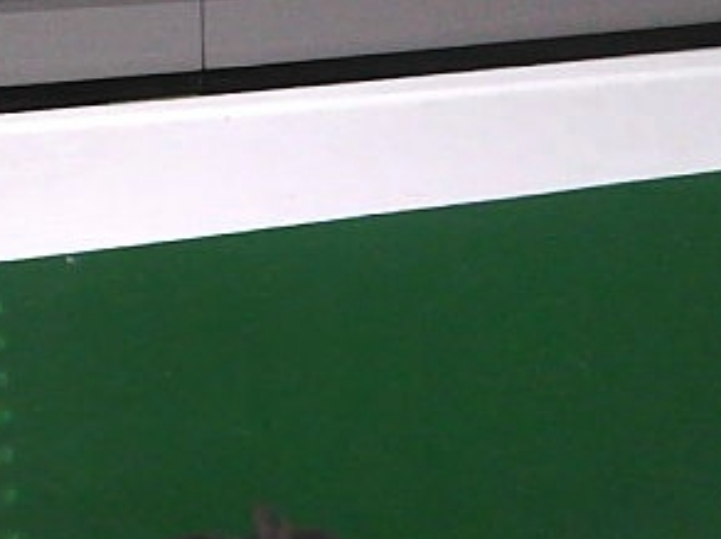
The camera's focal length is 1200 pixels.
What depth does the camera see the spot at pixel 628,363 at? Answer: The range from the camera to the spot at pixel 628,363 is 366 mm.
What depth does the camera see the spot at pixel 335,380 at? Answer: The range from the camera to the spot at pixel 335,380 is 354 mm.
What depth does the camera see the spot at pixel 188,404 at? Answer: The range from the camera to the spot at pixel 188,404 is 343 mm.
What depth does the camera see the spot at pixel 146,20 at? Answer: The range from the camera to the spot at pixel 146,20 is 558 mm.
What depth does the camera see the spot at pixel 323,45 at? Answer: The range from the camera to the spot at pixel 323,45 is 589 mm.
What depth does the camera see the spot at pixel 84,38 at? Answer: The range from the camera to the spot at pixel 84,38 is 557 mm.
